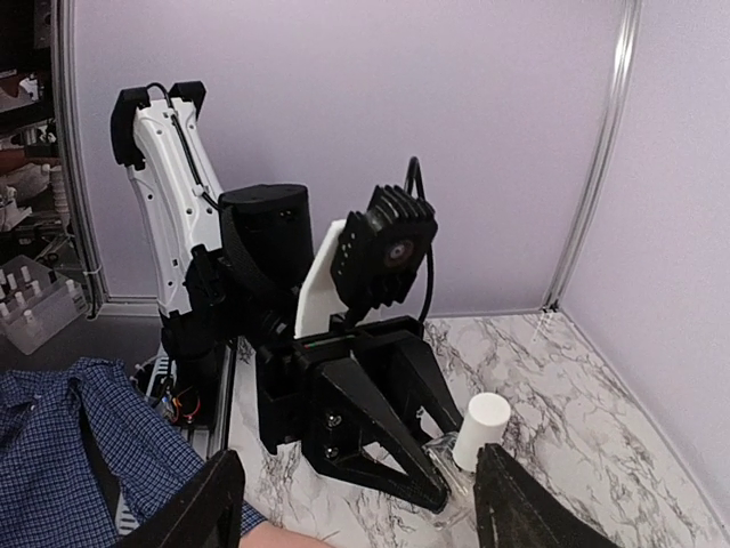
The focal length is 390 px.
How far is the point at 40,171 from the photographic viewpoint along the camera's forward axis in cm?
100.6

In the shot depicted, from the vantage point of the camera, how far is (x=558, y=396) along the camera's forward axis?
0.59m

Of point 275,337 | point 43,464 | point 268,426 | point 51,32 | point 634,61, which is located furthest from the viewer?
point 634,61

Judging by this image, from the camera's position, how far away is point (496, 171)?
71.6 centimetres

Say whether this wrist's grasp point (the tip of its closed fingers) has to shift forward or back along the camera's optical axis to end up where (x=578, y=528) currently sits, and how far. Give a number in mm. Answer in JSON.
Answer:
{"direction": "back", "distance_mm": 40}

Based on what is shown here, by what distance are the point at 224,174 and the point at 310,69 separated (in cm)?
22.8

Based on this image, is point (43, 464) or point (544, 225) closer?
point (43, 464)

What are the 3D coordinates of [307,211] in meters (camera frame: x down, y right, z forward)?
(-0.038, -0.031, 0.252)

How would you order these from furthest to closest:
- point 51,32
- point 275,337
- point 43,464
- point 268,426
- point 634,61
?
point 634,61 > point 51,32 > point 43,464 > point 275,337 > point 268,426

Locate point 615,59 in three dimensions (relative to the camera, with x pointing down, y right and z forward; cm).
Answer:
(-44.6, 55.2, 62.5)

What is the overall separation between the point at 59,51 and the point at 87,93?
0.09m

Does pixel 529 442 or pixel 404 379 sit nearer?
pixel 404 379

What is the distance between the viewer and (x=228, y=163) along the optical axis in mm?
626

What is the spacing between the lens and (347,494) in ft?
1.41

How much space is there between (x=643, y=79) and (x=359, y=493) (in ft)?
2.92

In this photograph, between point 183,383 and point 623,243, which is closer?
point 183,383

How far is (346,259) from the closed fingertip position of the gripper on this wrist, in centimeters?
9.2

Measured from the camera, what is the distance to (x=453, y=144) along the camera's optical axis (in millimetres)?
675

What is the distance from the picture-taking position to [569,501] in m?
0.42

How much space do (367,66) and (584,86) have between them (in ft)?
1.49

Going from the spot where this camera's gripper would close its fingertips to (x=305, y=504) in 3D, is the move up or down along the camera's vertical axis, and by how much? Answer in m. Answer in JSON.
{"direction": "down", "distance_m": 0.227}

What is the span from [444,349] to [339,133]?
0.42 meters

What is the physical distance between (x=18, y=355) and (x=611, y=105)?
1274mm

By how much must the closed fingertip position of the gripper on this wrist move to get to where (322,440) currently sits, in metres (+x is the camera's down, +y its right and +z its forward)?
(0.031, -0.017, 0.086)

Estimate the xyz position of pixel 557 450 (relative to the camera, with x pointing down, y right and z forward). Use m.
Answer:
(0.271, 0.304, 0.496)

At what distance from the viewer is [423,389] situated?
0.18 metres

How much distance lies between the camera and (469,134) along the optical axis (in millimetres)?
669
